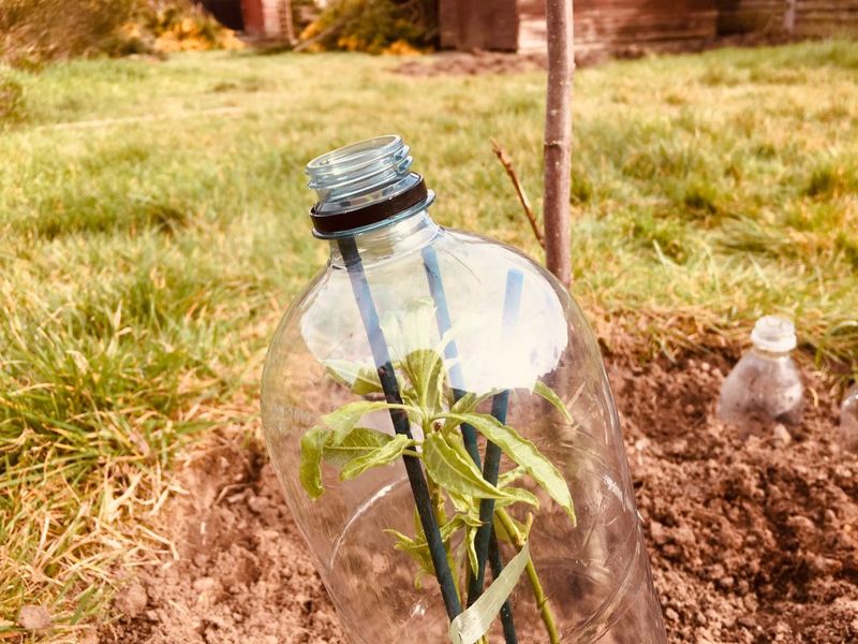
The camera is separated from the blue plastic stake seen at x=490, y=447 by 469 mm.
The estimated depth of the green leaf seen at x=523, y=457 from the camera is 430 mm.
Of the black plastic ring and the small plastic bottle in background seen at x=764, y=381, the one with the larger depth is the small plastic bottle in background.
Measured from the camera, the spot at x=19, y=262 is 1009 mm away.
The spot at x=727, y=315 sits 941 mm from the camera.
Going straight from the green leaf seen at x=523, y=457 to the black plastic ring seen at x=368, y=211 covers 121 mm.
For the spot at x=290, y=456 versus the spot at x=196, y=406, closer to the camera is the spot at x=290, y=456.
